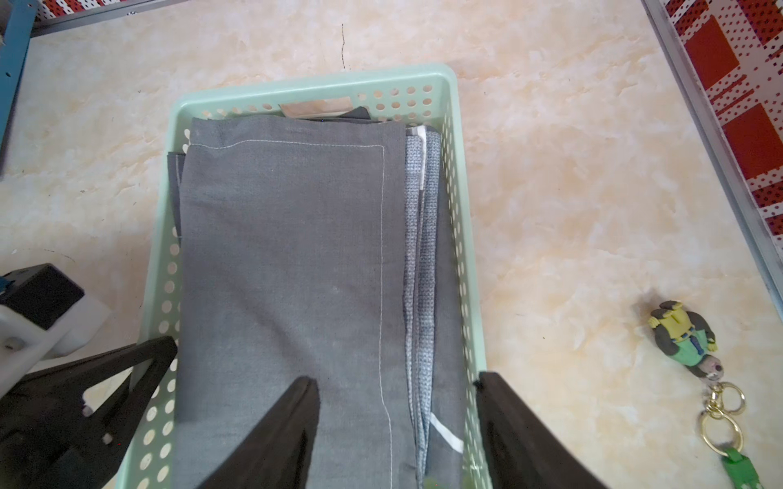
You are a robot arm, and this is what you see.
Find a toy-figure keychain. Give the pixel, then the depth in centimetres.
(x=686, y=342), 22.5 cm
